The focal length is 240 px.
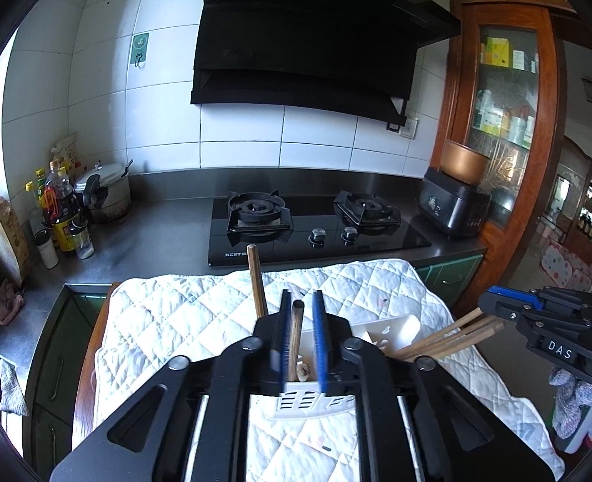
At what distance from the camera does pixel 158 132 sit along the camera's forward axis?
2.429 feet

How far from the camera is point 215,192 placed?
3.007 feet

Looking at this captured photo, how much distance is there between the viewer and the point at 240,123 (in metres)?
0.821

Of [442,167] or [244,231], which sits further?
[442,167]

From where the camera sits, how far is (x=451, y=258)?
2.459 feet

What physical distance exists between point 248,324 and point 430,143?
125.7cm

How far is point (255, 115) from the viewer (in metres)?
0.818

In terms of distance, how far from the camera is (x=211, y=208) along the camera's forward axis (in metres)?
0.831

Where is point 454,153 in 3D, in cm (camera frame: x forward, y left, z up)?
(74.6, -62.9, 34.9)

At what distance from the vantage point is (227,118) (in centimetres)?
79.6

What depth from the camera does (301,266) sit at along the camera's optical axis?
603 millimetres

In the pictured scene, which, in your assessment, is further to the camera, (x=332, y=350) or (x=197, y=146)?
(x=197, y=146)

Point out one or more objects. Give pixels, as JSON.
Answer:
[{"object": "wooden cabinet", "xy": [503, 123]}, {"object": "wooden handle", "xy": [296, 335]}]

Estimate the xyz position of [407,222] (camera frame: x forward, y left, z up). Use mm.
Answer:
(901, -461, 75)

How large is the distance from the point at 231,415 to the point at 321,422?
0.997ft

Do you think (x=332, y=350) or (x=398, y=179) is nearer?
(x=332, y=350)

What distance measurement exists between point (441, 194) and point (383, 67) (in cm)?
57.6

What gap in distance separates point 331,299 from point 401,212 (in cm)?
69.3
